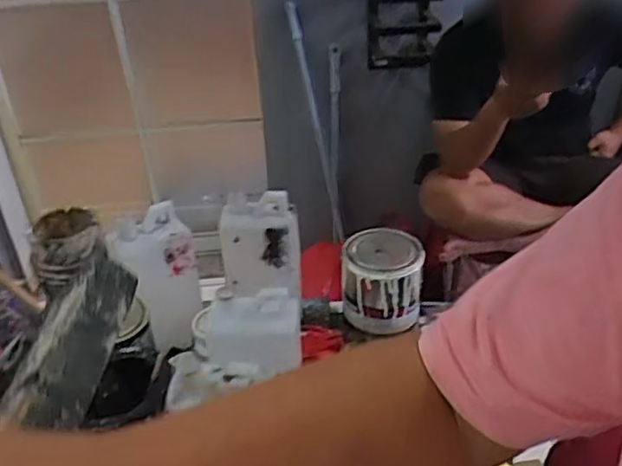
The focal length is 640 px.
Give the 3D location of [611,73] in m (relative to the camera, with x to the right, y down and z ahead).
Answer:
(0.953, -0.508, 2.042)

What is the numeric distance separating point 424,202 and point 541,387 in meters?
1.259

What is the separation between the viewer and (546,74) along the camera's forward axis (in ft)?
4.942

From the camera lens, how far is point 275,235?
0.829 meters

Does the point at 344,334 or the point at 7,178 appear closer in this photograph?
the point at 344,334

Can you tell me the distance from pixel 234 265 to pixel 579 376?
1.853 feet

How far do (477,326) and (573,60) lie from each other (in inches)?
54.45

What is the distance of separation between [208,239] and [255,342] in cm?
176.2

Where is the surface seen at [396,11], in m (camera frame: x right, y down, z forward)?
(0.279, -0.724, 2.104)

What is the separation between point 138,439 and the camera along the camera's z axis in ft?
0.992

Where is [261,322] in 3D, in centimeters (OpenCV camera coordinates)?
(-5.2, 9.3, 66.7)

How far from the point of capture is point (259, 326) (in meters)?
0.667

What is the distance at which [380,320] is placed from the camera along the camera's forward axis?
87.4 centimetres

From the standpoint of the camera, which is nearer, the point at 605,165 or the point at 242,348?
the point at 242,348

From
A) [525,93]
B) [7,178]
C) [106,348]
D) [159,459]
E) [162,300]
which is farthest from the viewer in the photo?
[7,178]

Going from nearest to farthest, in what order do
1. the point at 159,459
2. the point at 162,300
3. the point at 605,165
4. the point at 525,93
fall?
1. the point at 159,459
2. the point at 162,300
3. the point at 525,93
4. the point at 605,165

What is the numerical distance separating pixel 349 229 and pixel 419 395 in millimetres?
2185

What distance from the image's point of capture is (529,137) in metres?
1.673

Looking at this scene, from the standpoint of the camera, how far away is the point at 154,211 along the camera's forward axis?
2.668 ft

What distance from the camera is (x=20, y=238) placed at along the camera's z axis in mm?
2616

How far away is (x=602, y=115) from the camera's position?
82.13 inches

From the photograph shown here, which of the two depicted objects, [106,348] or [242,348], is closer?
[106,348]

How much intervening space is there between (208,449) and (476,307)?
0.175m
